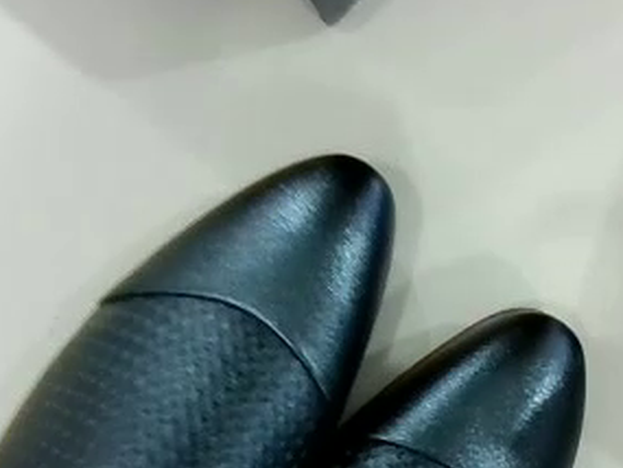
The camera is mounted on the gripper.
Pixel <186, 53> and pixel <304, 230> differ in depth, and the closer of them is pixel <304, 230>.
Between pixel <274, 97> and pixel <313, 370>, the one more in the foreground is pixel <313, 370>.
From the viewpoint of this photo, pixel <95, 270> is 273 mm away.
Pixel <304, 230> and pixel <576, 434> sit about 108 mm from each other.
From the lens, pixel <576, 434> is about 239 mm away.
